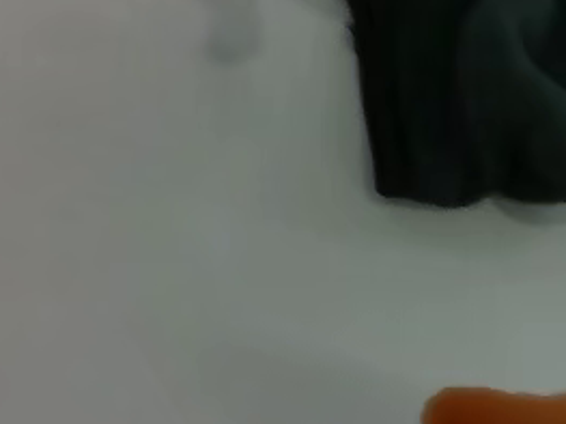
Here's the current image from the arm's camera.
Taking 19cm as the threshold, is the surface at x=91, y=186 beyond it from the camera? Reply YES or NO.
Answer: YES.
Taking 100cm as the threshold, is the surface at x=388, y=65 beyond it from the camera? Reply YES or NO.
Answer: NO.
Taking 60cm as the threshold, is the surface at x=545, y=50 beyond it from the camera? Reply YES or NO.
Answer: NO.
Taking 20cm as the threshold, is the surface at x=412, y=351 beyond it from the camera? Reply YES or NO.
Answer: YES.
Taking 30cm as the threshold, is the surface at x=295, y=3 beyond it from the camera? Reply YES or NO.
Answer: YES.
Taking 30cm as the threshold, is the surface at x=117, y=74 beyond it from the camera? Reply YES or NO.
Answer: YES.
